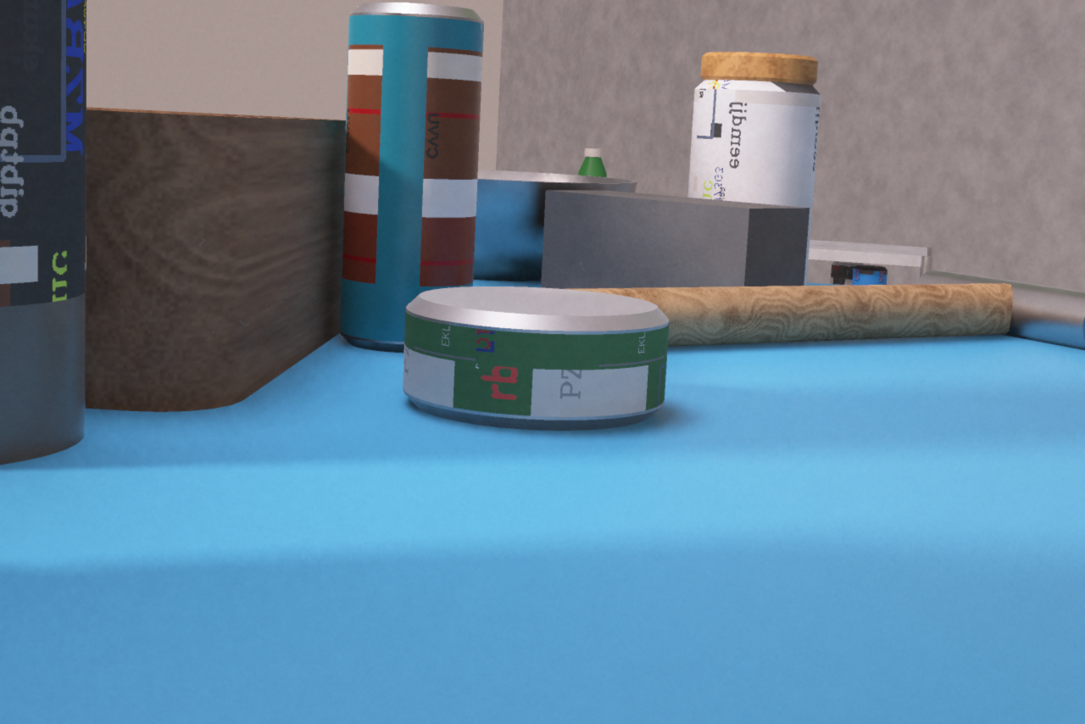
- I'd like the distance from the camera to point [16, 297]. In inches, please. Roughly is fine.
- 15 inches, roughly.
- At what distance from the camera does the hammer near [869, 311] appear, in inches? Roughly is fine.
- Maybe 27 inches.
- how far away is the block near [669, 242] from the hammer near [869, 311]
In inches, please. Roughly is fine.
- It comes to 5 inches.
- How far does point [382, 91] sit from the can near [408, 163], in inches? Roughly is fine.
- Roughly 1 inch.
